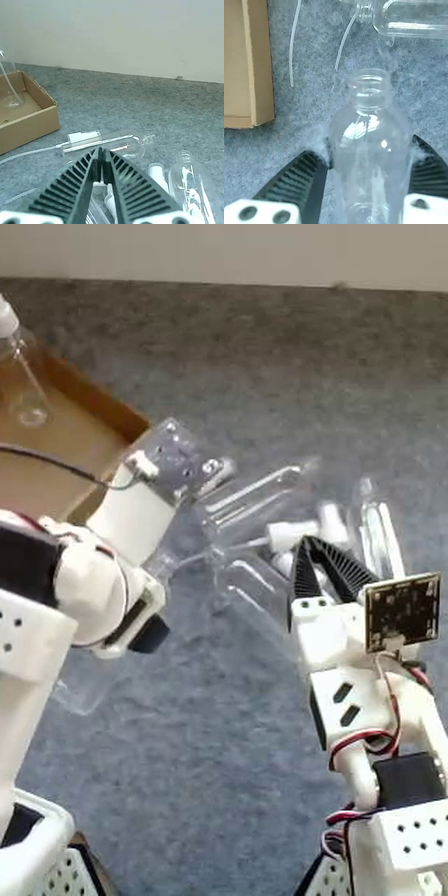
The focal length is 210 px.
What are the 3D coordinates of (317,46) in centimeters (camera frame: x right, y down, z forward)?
(-2.0, -7.0, 22.5)

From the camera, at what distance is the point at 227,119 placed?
0.809 feet

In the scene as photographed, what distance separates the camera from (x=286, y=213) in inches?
3.03

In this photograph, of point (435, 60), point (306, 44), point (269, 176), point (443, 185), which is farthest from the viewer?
point (269, 176)

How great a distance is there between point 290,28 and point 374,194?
186 mm

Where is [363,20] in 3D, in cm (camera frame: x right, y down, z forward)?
(2.8, -9.2, 21.1)

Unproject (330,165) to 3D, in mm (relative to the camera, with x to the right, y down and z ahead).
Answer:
(-3, 30, 119)

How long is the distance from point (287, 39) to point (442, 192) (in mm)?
206

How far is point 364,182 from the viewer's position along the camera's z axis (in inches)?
4.94

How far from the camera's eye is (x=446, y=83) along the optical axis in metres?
0.204

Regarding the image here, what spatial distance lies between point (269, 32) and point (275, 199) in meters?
0.198

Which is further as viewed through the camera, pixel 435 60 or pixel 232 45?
pixel 232 45

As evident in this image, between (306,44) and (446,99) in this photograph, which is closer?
(446,99)

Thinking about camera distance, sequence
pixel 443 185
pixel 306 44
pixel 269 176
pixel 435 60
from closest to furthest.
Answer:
pixel 443 185 < pixel 435 60 < pixel 306 44 < pixel 269 176

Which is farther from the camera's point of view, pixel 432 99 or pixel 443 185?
pixel 432 99

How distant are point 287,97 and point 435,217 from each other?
20.0 cm

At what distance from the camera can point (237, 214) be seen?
0.074 meters

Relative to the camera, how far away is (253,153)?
261 mm

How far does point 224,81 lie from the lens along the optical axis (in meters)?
0.253

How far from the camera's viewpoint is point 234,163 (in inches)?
10.60

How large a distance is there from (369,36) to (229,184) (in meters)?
0.248

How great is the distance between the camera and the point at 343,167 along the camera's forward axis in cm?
12.3

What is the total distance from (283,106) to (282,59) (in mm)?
51
